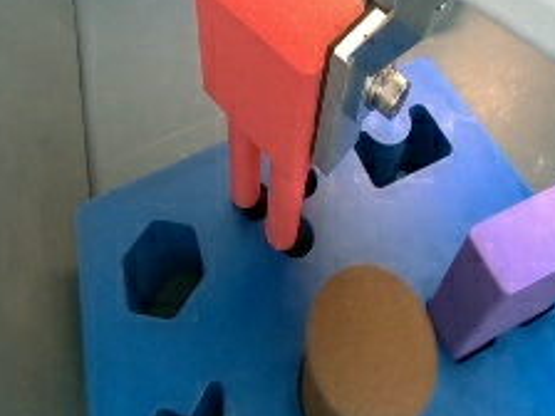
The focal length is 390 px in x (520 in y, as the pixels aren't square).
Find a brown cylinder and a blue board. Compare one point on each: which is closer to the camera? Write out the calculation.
Brown cylinder: at (370, 362), depth ≈ 12.0 cm
Blue board: at (506, 412), depth ≈ 15.5 cm
Compare the depths: 12.0 < 15.5
Answer: brown cylinder
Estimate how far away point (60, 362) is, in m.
0.202
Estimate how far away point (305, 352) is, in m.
0.125
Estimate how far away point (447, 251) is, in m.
0.189
